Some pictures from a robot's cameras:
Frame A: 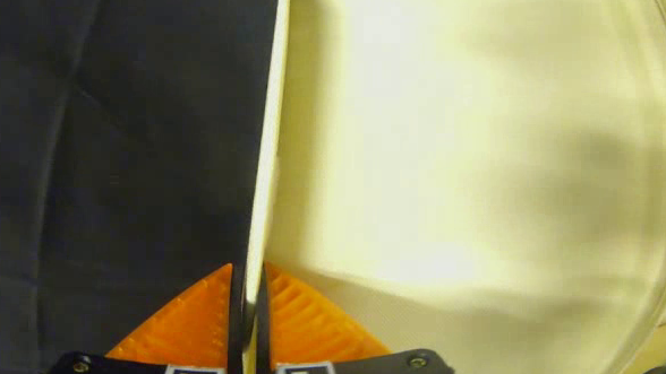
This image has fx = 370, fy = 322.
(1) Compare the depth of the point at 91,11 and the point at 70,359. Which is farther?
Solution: the point at 91,11
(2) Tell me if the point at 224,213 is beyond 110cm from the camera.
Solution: nope
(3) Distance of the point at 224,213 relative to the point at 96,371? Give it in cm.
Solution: 55.4cm
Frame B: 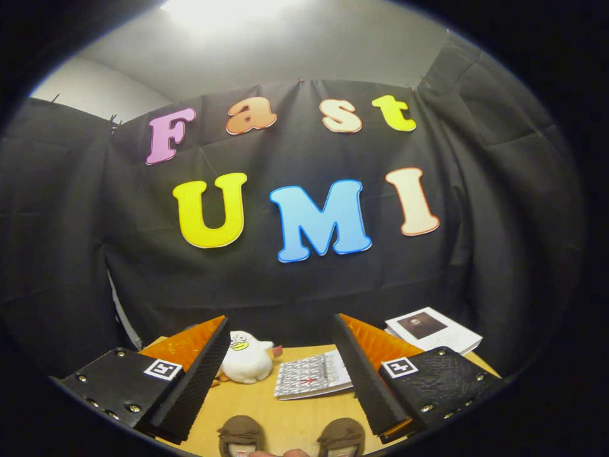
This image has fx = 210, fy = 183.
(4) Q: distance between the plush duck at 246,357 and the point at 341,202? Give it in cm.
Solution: 66.3cm
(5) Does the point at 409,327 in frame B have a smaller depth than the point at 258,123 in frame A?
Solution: yep
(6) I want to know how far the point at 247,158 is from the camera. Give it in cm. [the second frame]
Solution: 79.7cm
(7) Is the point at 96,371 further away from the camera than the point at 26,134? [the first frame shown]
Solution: nope
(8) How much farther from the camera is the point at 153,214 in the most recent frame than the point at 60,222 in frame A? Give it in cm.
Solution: 33.4cm
